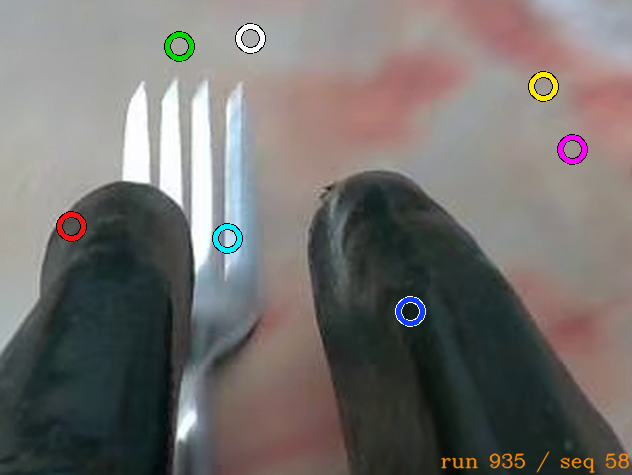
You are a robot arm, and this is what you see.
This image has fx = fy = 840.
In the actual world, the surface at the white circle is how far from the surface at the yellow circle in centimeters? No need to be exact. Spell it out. Seven centimetres.
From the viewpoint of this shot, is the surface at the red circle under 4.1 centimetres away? Nope.
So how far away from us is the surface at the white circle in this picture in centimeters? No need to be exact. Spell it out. Twenty-one centimetres.
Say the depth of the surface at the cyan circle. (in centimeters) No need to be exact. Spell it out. Fifteen centimetres.
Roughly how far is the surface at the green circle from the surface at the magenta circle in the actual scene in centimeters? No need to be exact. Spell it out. Nine centimetres.
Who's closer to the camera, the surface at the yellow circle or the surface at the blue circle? The surface at the blue circle.
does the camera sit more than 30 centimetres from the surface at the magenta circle Nope.
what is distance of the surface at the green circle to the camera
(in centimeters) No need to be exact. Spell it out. Twenty centimetres.
